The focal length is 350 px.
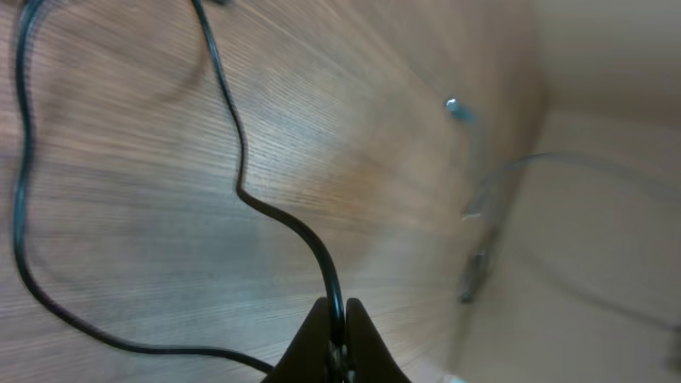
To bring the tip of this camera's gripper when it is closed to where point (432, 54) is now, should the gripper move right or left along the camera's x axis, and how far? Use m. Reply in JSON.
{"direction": "right", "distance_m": 0.095}

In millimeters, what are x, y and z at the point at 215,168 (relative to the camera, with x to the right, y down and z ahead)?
(-74, -14, 202)

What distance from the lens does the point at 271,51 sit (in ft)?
0.683

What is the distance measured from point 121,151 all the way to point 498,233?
2.892ft

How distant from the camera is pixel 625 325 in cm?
78.1

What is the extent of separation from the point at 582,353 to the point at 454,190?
633 mm

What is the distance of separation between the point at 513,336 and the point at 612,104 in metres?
0.624

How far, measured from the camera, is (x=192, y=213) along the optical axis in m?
0.199

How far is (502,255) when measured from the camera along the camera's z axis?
3.149ft

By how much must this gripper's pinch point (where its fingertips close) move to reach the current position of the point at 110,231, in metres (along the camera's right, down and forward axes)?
(-0.113, -0.015, 0.073)

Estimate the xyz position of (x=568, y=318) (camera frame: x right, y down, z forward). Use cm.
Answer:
(56.5, 31.3, 84.8)

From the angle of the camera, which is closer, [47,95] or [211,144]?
[47,95]

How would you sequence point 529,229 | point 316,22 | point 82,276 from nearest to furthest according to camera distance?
point 82,276 < point 316,22 < point 529,229

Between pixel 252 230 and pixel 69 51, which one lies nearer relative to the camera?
pixel 69 51

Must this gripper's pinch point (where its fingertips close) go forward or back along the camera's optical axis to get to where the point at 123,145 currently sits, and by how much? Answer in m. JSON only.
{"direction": "forward", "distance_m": 0.067}

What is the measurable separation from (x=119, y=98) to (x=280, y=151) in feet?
0.335

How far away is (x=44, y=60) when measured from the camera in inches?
5.19

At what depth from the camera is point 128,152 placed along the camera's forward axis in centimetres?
16.4

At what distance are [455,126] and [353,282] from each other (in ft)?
0.808

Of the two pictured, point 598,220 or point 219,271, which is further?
point 598,220

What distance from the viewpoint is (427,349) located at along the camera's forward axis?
0.691 metres

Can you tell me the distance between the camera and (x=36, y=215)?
144mm

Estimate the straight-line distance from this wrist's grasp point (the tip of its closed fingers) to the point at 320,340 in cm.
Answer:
2.8

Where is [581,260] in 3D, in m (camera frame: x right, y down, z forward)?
(0.599, 0.168, 0.851)

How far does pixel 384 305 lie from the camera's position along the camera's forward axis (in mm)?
456

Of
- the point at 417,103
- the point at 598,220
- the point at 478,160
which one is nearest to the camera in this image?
the point at 417,103

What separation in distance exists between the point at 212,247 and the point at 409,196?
255 millimetres
